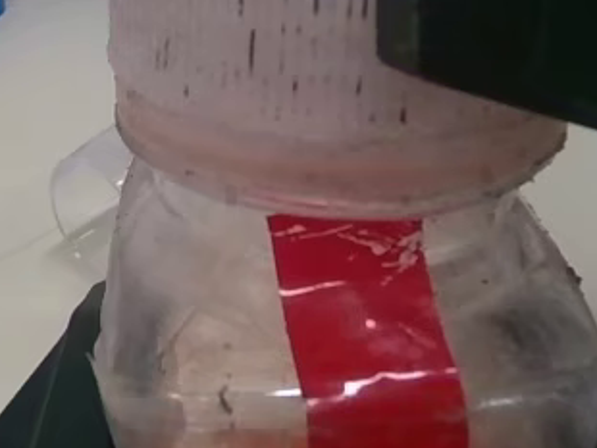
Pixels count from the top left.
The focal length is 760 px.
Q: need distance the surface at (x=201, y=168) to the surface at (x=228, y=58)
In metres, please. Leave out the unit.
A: 0.009
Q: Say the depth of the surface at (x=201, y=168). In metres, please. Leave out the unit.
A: 0.060
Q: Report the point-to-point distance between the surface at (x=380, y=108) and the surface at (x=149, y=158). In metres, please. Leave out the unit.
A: 0.020
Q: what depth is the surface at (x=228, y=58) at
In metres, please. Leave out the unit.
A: 0.056
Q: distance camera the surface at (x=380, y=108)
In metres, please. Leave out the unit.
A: 0.056
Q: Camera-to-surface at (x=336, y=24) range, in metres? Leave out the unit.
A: 0.054
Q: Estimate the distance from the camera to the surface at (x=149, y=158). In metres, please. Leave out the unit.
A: 0.062
